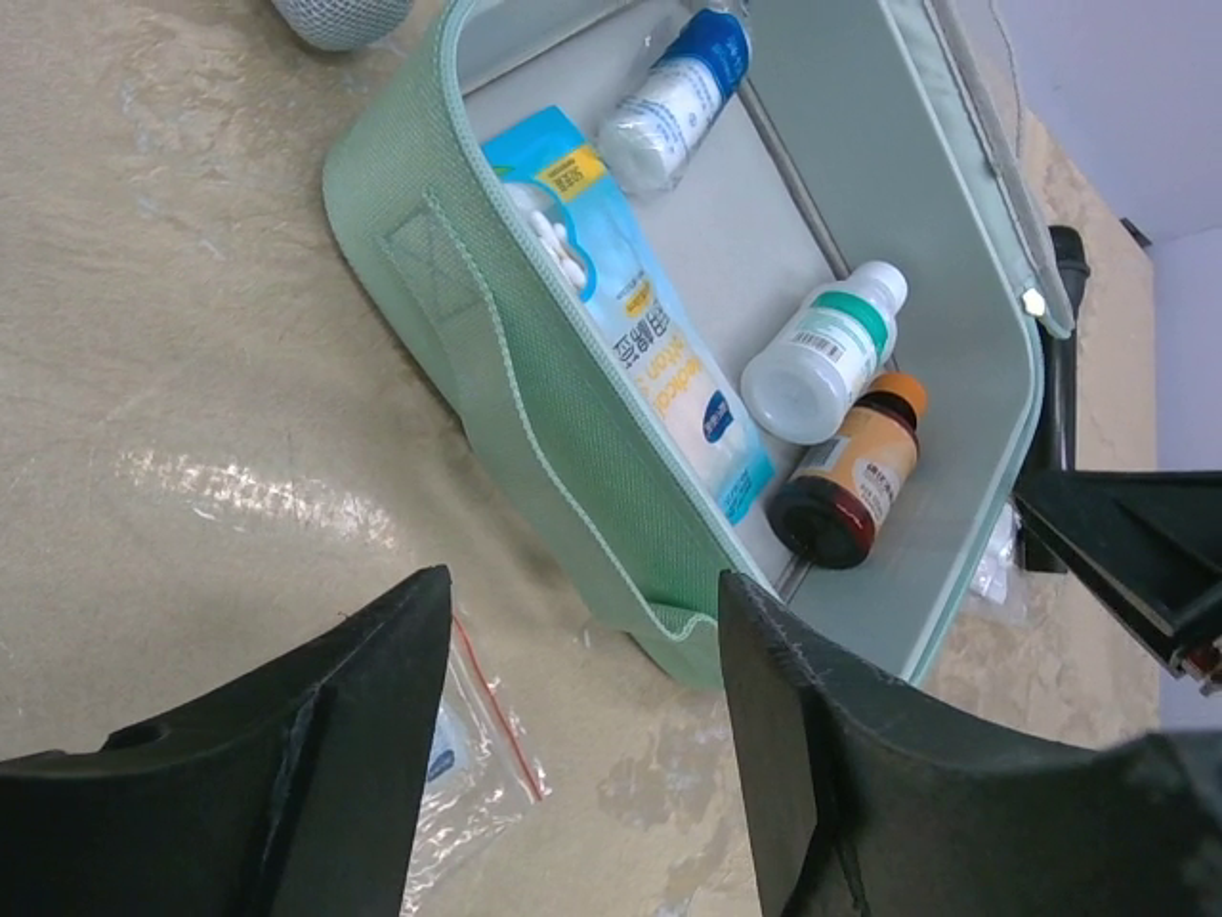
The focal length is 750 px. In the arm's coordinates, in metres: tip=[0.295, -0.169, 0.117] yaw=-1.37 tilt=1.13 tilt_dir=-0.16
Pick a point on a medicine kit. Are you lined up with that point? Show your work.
Medicine kit: at (860, 151)
Spot straight below the gripper: (386, 587)
Error right in the image: about 0.207 m
Error up in the image: about 0.210 m
Image right, in the arm's axes = (cos(yaw), sin(yaw)) = (cos(-1.37), sin(-1.37)) = (0.199, -0.980)
Image up, in the arm's axes = (-sin(yaw), cos(yaw)) = (0.980, 0.199)
Move = error right * image right + error up * image up = 0.207 * (0.199, -0.980) + 0.210 * (0.980, 0.199) = (0.247, -0.161) m
Goal = tip + move = (0.295, -0.169) + (0.247, -0.161) = (0.542, -0.330) m
Distance to move = sqrt(0.247^2 + (-0.161)^2) = 0.295 m
Lined up (within 0.02 m)? 0.295 >= 0.02, so no
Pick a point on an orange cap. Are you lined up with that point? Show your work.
Orange cap: at (898, 383)
Spot straight below the gripper: (386, 587)
Error right in the image: about 0.219 m
Error up in the image: about 0.094 m
Image right, in the arm's axes = (cos(yaw), sin(yaw)) = (cos(-1.37), sin(-1.37)) = (0.199, -0.980)
Image up, in the arm's axes = (-sin(yaw), cos(yaw)) = (0.980, 0.199)
Move = error right * image right + error up * image up = 0.219 * (0.199, -0.980) + 0.094 * (0.980, 0.199) = (0.136, -0.196) m
Goal = tip + move = (0.295, -0.169) + (0.136, -0.196) = (0.431, -0.365) m
Distance to move = sqrt(0.136^2 + (-0.196)^2) = 0.239 m
Lined up (within 0.02 m)? 0.239 >= 0.02, so no
